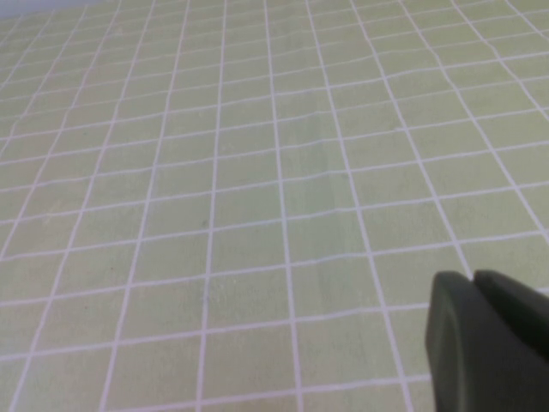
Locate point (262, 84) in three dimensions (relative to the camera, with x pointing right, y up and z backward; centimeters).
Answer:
(-1.1, 13.1, -51.5)

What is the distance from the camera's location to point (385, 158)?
39.6cm

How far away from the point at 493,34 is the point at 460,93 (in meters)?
0.12

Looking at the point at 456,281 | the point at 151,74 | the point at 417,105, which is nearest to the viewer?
the point at 456,281

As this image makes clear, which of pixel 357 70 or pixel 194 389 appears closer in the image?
pixel 194 389

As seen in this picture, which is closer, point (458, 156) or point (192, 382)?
point (192, 382)

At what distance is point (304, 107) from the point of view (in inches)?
18.51

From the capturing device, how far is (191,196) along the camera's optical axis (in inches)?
15.72

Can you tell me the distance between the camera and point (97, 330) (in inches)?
12.44

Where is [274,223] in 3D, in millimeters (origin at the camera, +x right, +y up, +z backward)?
(1, -4, -361)

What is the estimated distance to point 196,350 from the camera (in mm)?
293

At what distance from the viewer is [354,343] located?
28.0 cm

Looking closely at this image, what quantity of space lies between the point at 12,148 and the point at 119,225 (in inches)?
7.39

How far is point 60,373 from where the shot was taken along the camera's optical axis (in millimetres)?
296

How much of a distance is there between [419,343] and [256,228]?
5.37 inches

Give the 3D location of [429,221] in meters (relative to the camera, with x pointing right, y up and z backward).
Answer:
(0.102, -0.003, -0.339)

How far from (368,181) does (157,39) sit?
0.39 m

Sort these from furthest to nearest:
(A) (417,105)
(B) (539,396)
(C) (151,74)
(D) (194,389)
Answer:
(C) (151,74), (A) (417,105), (D) (194,389), (B) (539,396)

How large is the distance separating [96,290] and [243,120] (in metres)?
0.21

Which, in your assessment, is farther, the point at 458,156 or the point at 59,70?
the point at 59,70

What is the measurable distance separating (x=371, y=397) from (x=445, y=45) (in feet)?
1.25

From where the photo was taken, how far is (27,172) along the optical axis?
1.509 ft

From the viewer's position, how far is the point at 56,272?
35.9 centimetres
